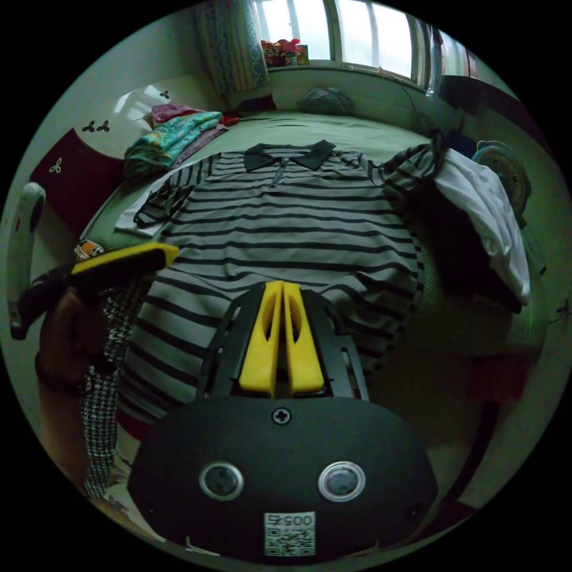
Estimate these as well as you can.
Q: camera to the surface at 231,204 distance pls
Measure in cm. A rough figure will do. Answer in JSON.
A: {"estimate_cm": 30}
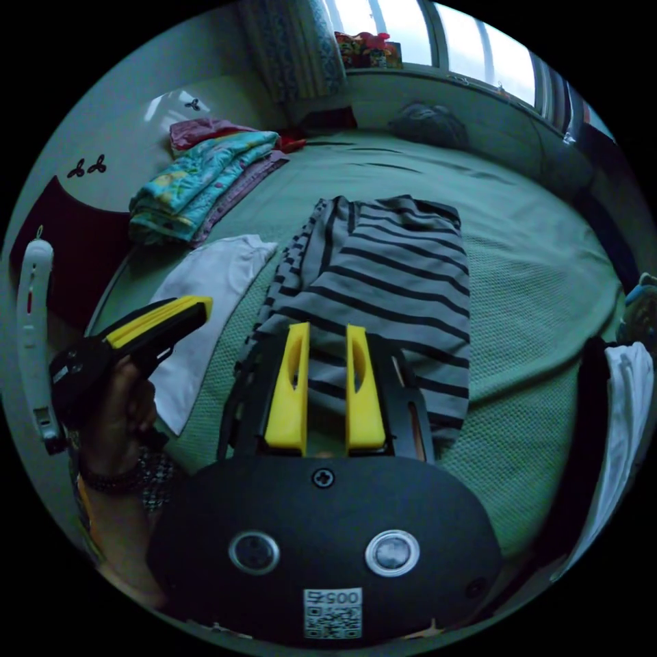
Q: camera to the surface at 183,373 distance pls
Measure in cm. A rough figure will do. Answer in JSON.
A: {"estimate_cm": 24}
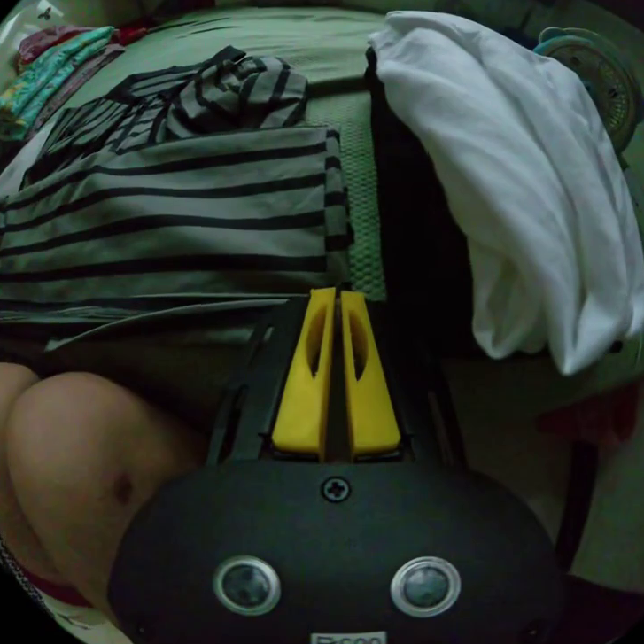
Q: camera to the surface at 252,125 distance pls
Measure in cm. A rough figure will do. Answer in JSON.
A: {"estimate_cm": 19}
